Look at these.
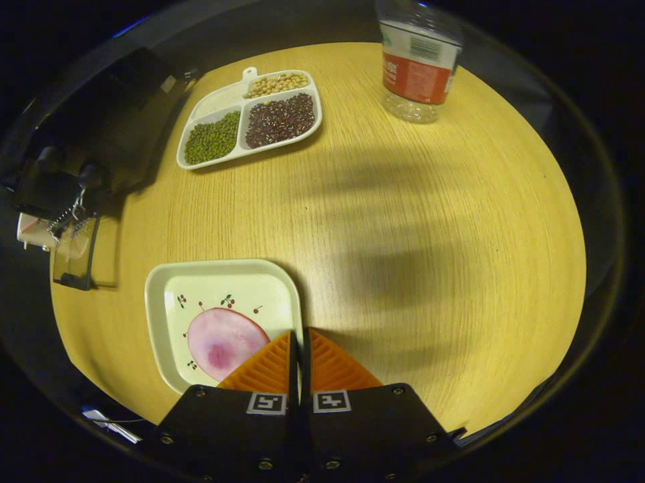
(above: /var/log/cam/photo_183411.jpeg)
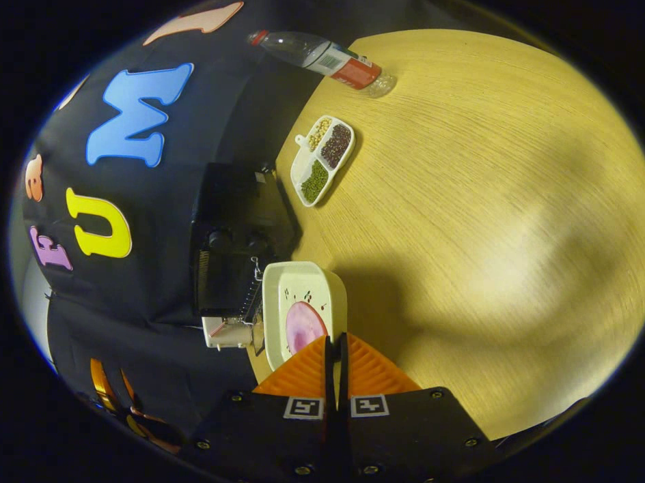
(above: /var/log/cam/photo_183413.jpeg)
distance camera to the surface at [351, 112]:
28.7 cm
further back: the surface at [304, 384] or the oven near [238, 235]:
the oven near [238, 235]
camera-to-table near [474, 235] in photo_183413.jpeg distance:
13.8 cm
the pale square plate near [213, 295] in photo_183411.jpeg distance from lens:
14.8 cm
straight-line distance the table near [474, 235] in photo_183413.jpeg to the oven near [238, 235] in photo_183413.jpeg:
31.5 cm
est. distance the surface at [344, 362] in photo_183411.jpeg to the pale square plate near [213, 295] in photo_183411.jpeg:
11.4 cm
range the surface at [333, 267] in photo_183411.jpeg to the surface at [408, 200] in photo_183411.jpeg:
7.7 cm
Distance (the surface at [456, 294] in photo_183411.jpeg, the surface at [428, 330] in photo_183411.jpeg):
3.5 cm
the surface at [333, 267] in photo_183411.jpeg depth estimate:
14.3 cm
